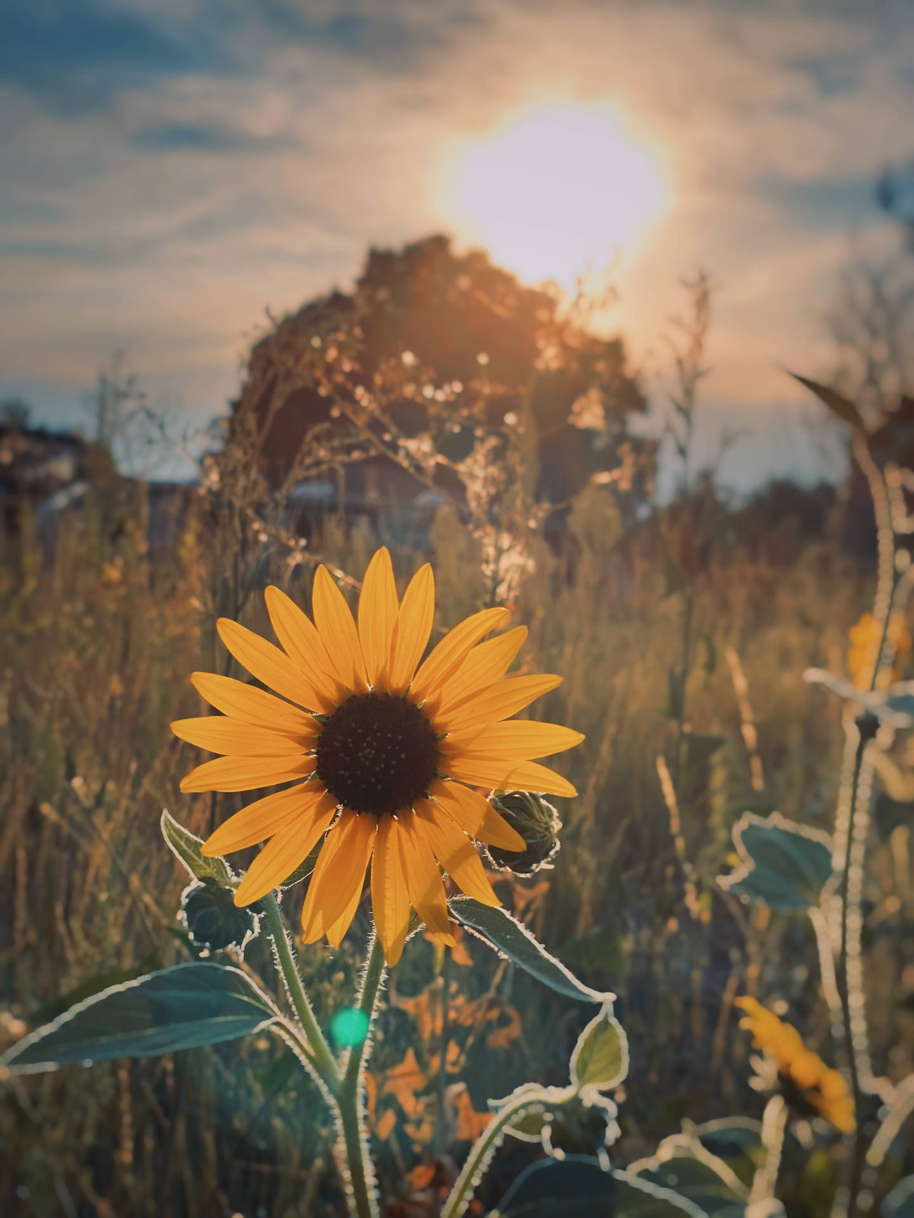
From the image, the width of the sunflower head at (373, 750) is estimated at 9 cm.
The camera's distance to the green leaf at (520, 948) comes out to 24 cm.
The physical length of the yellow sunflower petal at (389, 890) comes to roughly 3 cm.
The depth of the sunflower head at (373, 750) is 26 cm.
